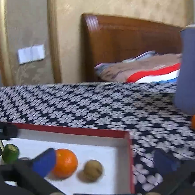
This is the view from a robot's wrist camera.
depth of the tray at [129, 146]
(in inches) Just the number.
9.3
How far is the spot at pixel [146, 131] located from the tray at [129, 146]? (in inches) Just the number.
4.1
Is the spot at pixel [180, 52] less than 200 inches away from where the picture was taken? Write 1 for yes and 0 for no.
1
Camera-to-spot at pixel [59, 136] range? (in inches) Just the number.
11.3
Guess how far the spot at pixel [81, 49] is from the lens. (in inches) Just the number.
48.5
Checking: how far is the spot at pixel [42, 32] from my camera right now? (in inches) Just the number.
38.3
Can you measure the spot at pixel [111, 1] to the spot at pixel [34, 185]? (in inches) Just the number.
59.4
